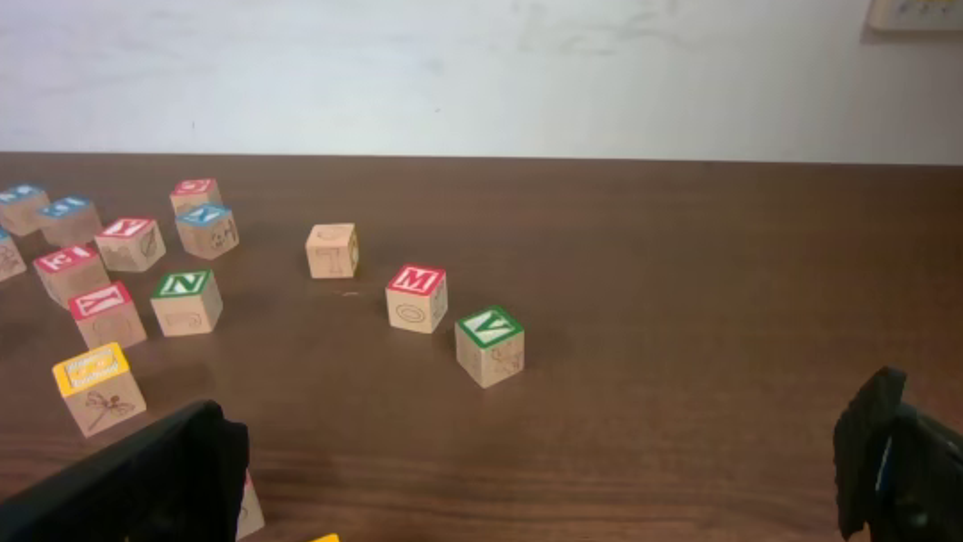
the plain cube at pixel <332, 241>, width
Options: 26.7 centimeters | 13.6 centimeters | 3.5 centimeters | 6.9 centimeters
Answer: 3.5 centimeters
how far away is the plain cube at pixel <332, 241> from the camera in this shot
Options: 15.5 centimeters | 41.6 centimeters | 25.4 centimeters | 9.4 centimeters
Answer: 41.6 centimeters
